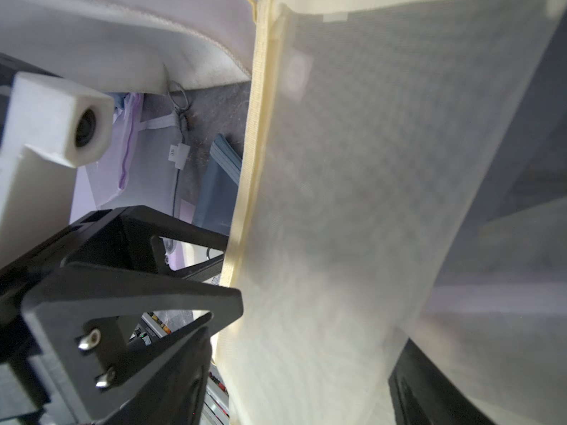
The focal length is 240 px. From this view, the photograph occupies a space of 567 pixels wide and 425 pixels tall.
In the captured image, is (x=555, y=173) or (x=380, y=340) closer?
(x=555, y=173)

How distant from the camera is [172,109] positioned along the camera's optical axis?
9.21 inches

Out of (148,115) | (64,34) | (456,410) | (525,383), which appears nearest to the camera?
(456,410)

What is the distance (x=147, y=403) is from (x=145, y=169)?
0.229 metres

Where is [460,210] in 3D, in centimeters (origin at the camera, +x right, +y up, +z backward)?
(6.8, 0.1, -8.8)

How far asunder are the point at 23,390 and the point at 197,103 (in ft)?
0.611

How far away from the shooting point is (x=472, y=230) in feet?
0.297

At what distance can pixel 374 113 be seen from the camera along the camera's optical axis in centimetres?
9.5

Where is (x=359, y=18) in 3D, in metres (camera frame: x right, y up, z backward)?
(0.030, 0.072, -0.091)

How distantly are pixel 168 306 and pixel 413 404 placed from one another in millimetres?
102

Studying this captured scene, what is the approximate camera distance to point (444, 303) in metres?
0.105

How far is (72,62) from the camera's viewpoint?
16.8cm

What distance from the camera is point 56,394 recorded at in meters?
0.097

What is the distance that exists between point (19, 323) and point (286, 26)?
0.162 metres

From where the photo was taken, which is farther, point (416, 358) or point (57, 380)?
point (57, 380)

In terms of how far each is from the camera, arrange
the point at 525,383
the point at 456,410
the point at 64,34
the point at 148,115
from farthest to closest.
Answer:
the point at 148,115 > the point at 64,34 > the point at 525,383 > the point at 456,410

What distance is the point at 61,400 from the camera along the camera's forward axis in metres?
0.099

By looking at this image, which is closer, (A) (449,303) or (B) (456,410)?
(B) (456,410)

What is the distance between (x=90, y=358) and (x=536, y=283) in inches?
6.54

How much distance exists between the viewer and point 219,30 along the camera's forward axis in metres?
0.117

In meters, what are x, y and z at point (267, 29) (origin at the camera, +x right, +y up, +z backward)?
(-0.007, 0.080, -0.110)

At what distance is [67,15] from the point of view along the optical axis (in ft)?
0.452

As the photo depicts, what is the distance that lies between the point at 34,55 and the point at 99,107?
0.113 m
